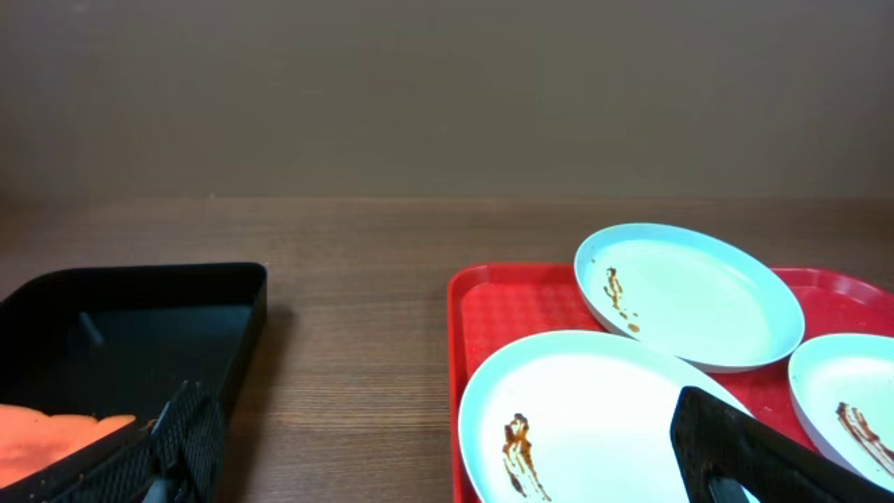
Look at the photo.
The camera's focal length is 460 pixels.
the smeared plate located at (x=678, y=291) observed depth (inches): 16.4
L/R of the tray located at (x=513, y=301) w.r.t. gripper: right
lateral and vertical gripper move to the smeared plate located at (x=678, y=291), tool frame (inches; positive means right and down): +8.4, +5.6
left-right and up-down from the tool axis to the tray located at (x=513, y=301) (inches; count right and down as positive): +2.3, +5.8
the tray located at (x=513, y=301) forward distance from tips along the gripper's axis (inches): 11.0
